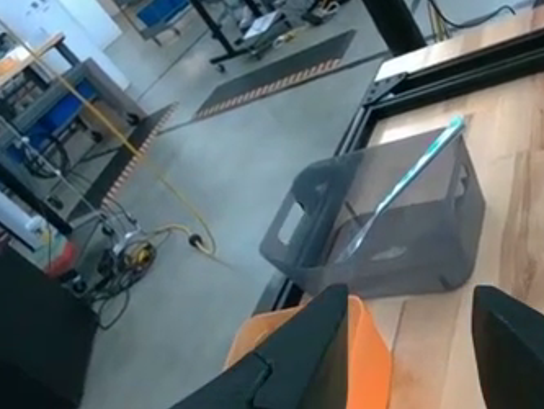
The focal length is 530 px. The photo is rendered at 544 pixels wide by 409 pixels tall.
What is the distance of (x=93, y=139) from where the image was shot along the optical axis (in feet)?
17.762

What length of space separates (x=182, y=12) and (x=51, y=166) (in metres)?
2.877

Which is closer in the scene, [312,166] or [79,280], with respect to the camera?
[312,166]

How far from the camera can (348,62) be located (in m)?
3.707

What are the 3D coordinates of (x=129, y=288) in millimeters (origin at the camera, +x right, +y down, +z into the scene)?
(-767, 468, 3097)

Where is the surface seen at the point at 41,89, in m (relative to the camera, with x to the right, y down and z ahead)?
(-1.721, -0.876, 4.395)

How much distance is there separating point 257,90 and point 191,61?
220.4 cm

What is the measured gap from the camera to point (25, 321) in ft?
8.227

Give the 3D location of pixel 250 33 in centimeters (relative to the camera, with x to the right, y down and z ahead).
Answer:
(-19.1, -173.2, 551.5)

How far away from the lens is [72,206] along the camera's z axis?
422.6 centimetres

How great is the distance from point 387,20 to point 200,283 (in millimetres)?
1508

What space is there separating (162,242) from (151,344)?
2.906 feet

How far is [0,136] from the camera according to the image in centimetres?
372.6

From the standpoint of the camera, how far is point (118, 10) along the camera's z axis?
6.006 m

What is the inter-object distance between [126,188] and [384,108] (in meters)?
3.912

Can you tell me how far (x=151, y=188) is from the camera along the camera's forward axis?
412.3cm

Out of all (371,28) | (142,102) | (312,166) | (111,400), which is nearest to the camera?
(312,166)

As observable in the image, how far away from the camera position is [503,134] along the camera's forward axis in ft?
1.830

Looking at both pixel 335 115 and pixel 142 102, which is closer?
pixel 335 115

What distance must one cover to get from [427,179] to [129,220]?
3.568 metres

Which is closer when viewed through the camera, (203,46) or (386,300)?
(386,300)

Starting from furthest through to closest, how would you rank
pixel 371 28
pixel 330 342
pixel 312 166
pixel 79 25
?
pixel 79 25 > pixel 371 28 > pixel 312 166 > pixel 330 342

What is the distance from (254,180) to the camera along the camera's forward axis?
3.188 meters
